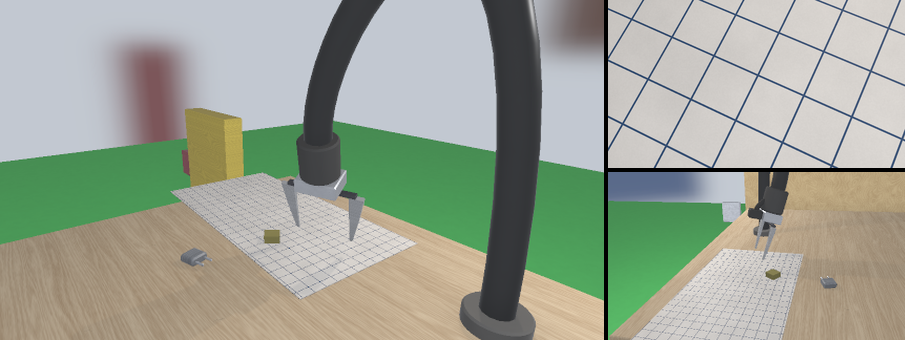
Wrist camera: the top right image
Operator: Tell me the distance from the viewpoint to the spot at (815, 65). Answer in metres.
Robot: I'd say 0.150 m.
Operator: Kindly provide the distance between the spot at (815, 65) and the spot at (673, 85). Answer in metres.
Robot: The distance is about 0.068 m.
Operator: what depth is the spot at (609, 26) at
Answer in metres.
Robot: Its depth is about 0.163 m.
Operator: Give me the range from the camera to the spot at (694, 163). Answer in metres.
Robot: 0.143 m.
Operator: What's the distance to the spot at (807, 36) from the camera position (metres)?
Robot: Approximately 0.153 m.
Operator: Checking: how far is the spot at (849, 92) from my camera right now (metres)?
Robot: Roughly 0.145 m from the viewpoint.
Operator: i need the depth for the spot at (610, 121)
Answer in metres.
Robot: Its depth is about 0.151 m.
